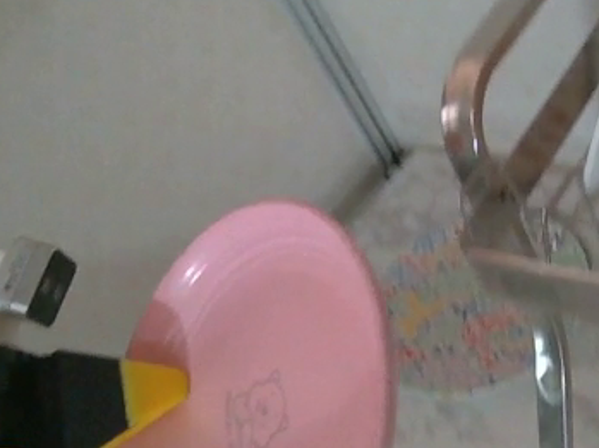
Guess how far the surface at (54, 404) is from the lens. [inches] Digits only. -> 13.7
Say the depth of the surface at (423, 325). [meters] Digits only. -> 0.739
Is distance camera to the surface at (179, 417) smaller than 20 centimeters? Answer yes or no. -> No
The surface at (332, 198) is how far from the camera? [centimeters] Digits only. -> 103.8
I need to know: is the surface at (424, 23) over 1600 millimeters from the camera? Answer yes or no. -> No
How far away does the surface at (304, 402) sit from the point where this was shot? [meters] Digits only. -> 0.306
